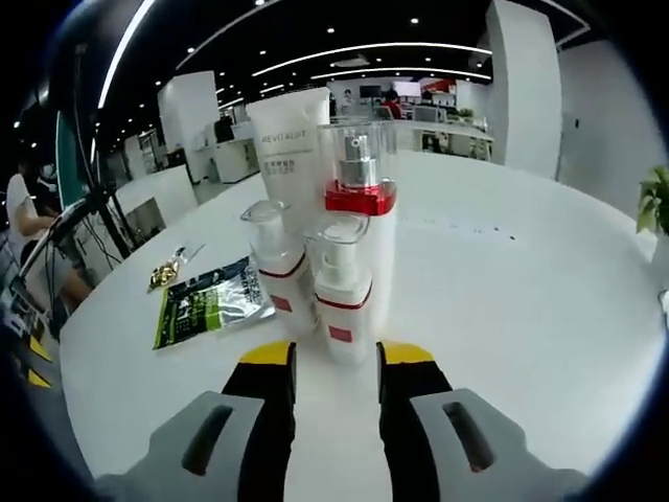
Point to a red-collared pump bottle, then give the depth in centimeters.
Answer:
[361,220], 11.2 centimeters

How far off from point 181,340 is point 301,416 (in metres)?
0.149

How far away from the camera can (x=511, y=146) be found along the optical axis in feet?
5.124

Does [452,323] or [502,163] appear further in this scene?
[502,163]

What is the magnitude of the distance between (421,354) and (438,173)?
558 mm

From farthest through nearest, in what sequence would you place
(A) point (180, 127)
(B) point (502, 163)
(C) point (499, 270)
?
(A) point (180, 127) → (B) point (502, 163) → (C) point (499, 270)

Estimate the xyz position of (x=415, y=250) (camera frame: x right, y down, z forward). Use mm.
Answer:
(101, 6, 271)

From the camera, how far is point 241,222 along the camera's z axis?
0.395 metres

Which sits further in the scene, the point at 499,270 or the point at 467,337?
the point at 499,270

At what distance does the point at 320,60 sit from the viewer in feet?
13.885

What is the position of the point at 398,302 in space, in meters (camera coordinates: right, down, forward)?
(0.061, 0.056, 0.206)

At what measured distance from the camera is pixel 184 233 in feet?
1.283

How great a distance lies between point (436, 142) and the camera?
3592 mm

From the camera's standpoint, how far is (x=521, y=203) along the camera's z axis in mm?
362

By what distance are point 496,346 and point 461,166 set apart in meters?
0.610

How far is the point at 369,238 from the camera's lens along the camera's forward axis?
11.7 centimetres

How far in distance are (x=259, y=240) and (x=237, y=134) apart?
345.1 cm

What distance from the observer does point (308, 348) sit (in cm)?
17.5

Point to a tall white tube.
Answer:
(296, 157)
